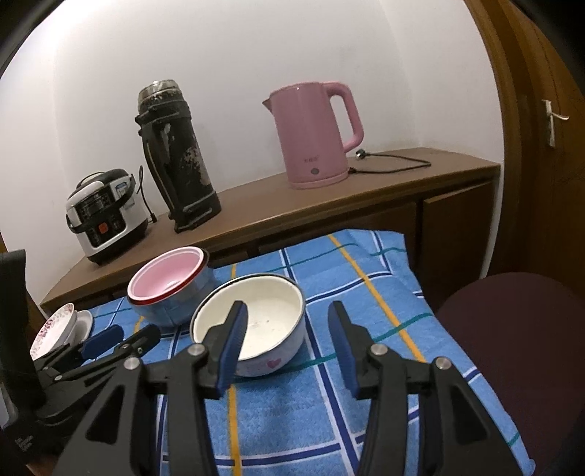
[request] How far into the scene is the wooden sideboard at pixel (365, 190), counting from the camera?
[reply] approximately 370 mm
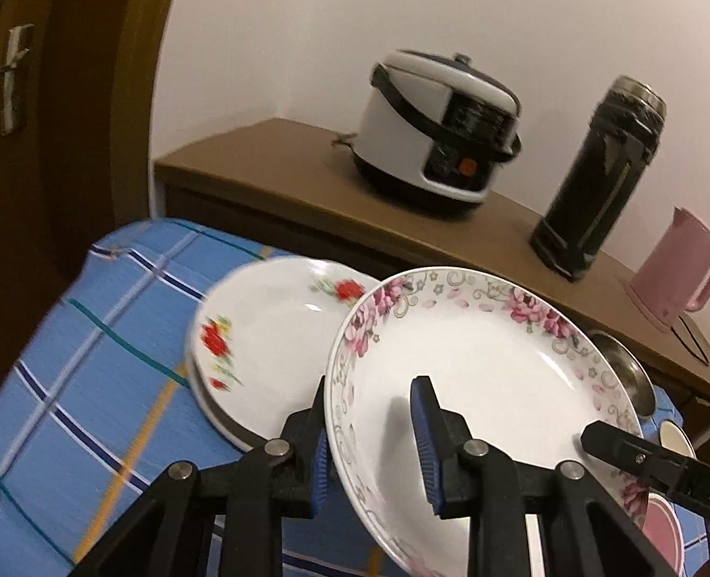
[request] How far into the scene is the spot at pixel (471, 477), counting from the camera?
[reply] approximately 67 mm
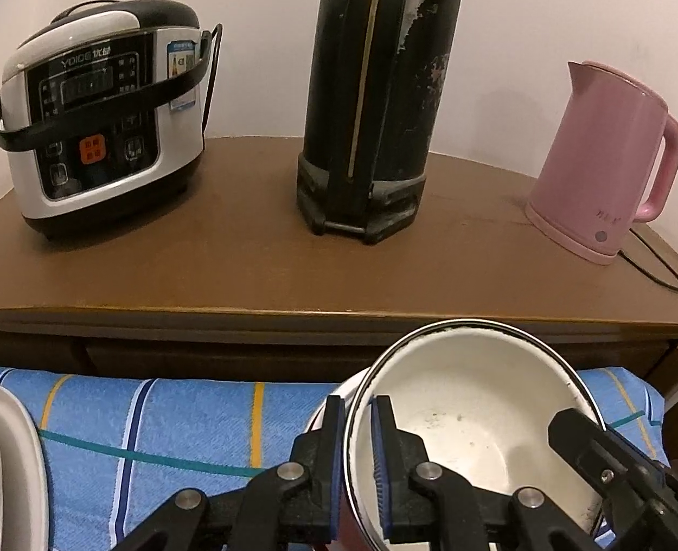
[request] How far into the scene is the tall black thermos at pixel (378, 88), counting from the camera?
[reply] approximately 185 mm
